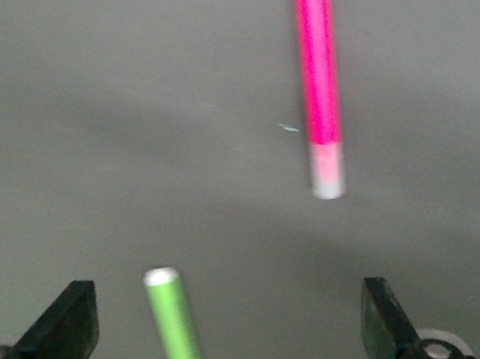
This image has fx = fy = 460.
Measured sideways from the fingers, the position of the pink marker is 1.7 inches to the right.
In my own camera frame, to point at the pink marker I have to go up.
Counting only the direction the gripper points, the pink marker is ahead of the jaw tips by 3.9 inches.
